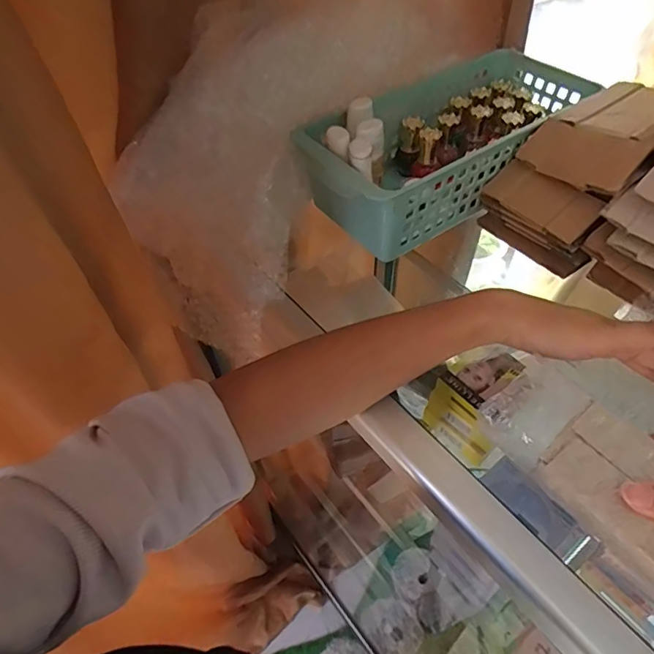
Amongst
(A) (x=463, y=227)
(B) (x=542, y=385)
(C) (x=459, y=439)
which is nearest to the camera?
(B) (x=542, y=385)

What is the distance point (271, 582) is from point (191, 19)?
1.126 m

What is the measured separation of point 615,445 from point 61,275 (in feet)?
1.074

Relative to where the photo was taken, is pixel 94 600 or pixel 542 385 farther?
pixel 542 385

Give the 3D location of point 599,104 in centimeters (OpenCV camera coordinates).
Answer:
(25.1, -20.4, 43.6)

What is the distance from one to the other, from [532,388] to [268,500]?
919 millimetres

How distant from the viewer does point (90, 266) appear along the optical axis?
0.945 ft

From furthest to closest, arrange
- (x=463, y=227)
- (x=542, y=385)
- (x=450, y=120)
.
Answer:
1. (x=463, y=227)
2. (x=450, y=120)
3. (x=542, y=385)

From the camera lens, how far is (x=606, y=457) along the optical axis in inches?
10.29

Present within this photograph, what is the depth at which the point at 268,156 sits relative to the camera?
1.361 feet

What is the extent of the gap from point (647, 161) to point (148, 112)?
431 mm

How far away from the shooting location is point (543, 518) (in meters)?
0.419

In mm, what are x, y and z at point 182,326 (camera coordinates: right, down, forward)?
(-155, 0, 508)

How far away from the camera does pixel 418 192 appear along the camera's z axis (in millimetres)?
394

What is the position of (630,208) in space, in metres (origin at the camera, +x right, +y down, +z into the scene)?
(0.236, -0.092, 0.368)

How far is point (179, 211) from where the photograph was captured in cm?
45.2

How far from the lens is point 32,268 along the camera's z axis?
26.0cm

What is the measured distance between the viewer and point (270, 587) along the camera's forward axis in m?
1.121

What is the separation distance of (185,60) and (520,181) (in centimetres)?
32.7

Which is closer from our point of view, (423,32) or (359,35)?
(359,35)

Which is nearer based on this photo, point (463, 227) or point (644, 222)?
point (644, 222)

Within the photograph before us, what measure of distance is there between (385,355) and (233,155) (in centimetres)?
24.8

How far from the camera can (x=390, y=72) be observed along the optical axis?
54.0cm
